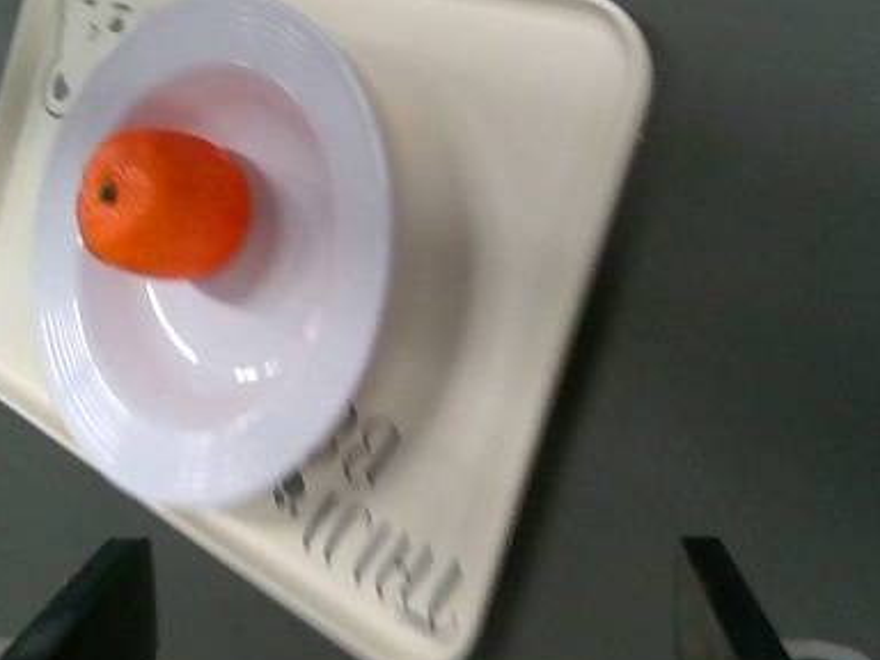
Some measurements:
1. I'm wondering whether the orange is less wide than 4 cm.
1) No
2) Yes
1
2. What is the distance between the plate near (198, 388) and the orange near (161, 193), measured point to point?
1) 9.1 cm
2) 27.3 cm
3) 5.3 cm
4) 15.8 cm
1
